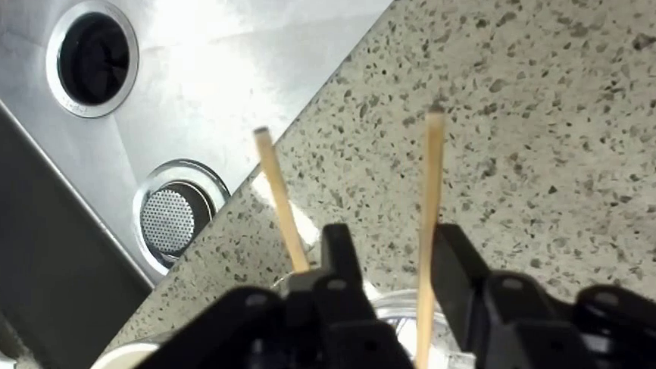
point 635,130 depth estimate ... 0.248 m
d_depth(point 44,76, point 574,195) ... 0.304 m
point 204,104 farther than point 491,122 by ... 0.231 m
point 58,219 distance to camera ... 0.505 m
